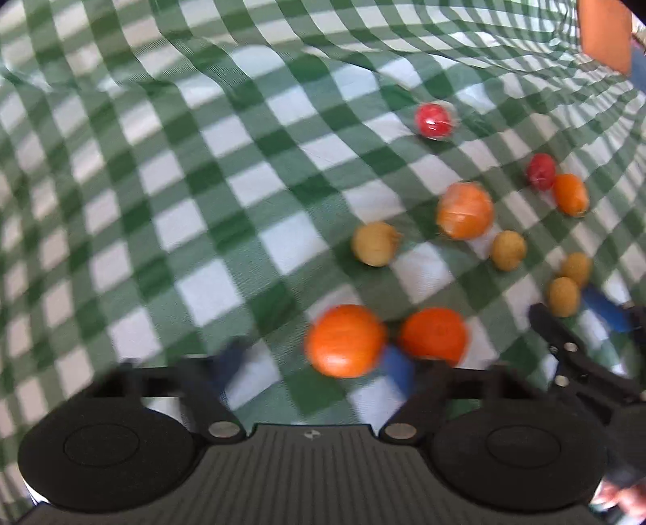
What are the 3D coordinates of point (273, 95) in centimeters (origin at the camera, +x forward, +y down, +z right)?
(22.4, -14.8, -3.4)

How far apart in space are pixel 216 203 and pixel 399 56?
216 mm

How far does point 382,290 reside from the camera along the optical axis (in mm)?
174

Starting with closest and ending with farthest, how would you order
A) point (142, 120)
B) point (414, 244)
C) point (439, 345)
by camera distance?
1. point (439, 345)
2. point (414, 244)
3. point (142, 120)

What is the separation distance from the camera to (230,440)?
5.7 centimetres

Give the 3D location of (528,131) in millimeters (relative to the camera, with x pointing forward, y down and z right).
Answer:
(221, -139, 216)

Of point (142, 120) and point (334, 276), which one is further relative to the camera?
point (142, 120)

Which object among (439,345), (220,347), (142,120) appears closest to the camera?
(439,345)

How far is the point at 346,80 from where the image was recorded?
21.8cm

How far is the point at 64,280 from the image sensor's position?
0.177m

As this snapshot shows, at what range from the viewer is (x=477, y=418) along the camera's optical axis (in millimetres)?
59

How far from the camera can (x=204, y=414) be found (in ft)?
0.215

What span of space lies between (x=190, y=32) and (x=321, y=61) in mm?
135

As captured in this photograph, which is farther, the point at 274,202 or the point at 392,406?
the point at 274,202

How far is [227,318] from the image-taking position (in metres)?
0.169

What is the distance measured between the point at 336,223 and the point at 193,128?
14.9 centimetres

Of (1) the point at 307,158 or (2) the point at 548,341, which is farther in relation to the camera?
(1) the point at 307,158

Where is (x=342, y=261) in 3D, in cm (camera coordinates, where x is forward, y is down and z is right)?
(18.1, -0.5, 1.7)

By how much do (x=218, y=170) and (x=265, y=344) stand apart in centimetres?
13.3

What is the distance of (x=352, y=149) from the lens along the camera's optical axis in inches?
8.50

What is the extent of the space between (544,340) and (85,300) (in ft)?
1.030

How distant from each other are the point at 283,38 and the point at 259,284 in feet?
0.791

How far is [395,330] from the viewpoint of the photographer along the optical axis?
0.165 m
